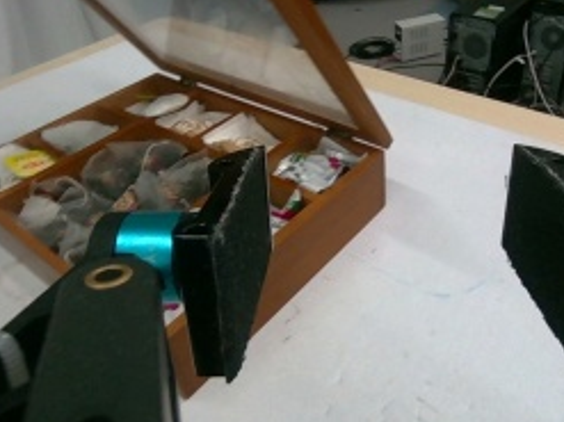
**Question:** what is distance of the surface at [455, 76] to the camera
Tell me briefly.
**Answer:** About 1.65 m.

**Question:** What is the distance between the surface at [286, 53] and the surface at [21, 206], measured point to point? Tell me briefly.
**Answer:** Roughly 0.22 m.

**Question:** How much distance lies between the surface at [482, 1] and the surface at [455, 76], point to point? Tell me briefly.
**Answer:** They're about 0.26 m apart.

